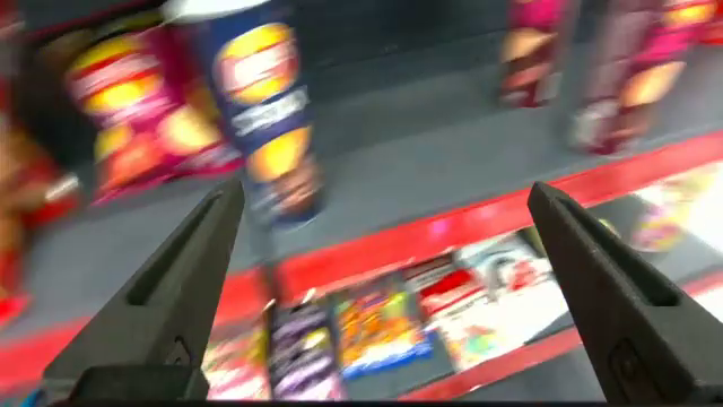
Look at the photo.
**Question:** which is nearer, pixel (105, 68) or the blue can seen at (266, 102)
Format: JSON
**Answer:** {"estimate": "blue can seen at (266, 102)"}

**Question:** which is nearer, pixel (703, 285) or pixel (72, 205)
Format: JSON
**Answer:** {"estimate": "pixel (72, 205)"}

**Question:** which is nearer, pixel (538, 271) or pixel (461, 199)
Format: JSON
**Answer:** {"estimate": "pixel (461, 199)"}

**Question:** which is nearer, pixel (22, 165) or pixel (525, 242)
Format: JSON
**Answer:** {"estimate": "pixel (22, 165)"}

